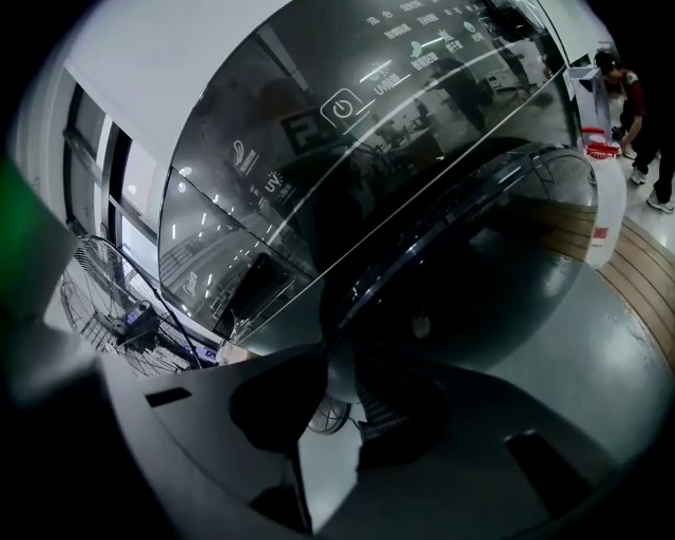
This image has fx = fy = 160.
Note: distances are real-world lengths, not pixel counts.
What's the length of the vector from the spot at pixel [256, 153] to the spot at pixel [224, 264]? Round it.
8 centimeters
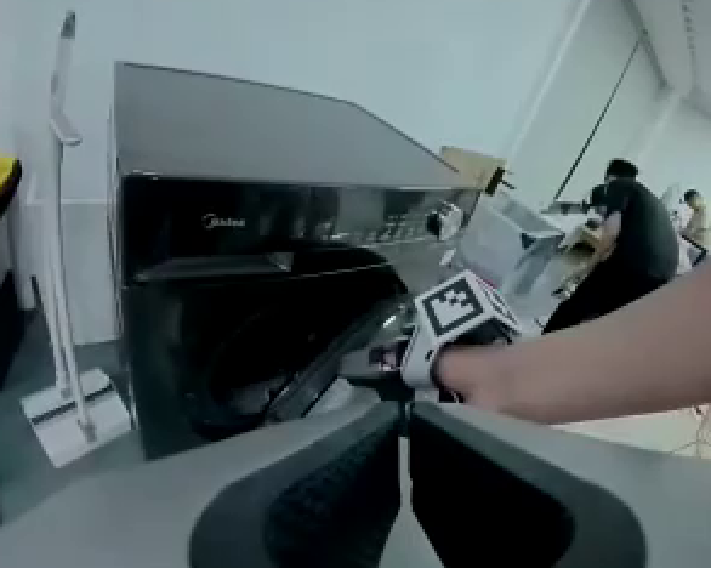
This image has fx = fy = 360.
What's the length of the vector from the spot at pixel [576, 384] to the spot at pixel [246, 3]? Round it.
111 centimeters
